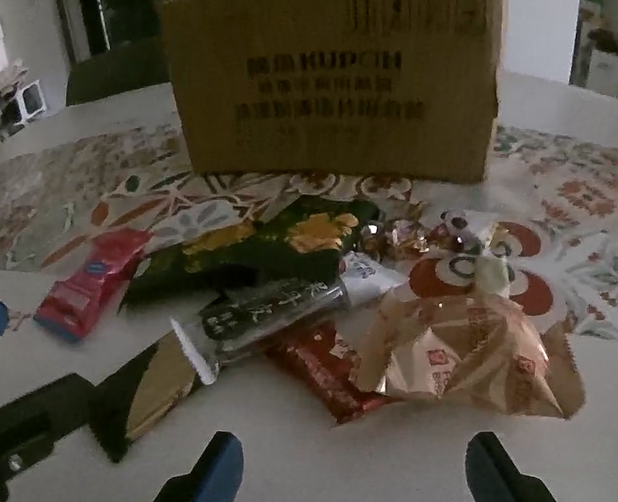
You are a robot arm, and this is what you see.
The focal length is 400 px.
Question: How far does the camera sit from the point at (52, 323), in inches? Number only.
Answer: 8.0

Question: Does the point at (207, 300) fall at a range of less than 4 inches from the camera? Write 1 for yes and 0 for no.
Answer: 0

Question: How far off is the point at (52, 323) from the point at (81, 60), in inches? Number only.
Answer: 79.8

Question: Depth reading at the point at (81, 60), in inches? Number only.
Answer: 64.1

